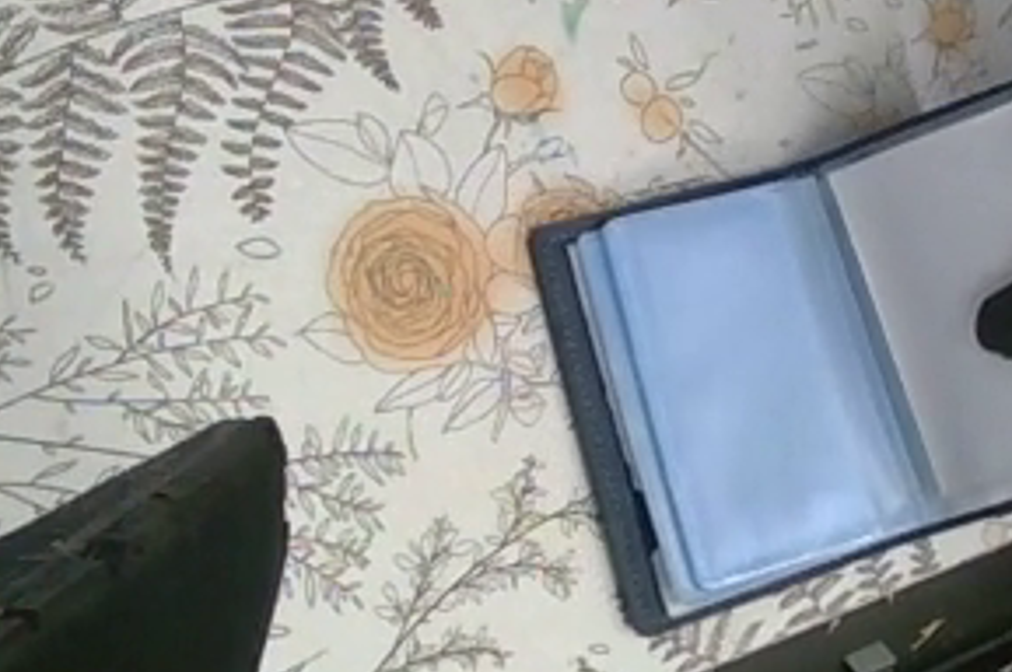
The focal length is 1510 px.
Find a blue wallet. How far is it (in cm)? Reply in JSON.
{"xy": [800, 414], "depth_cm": 38.8}
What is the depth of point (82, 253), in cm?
31.5
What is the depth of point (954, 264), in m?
0.390
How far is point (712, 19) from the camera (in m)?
0.401
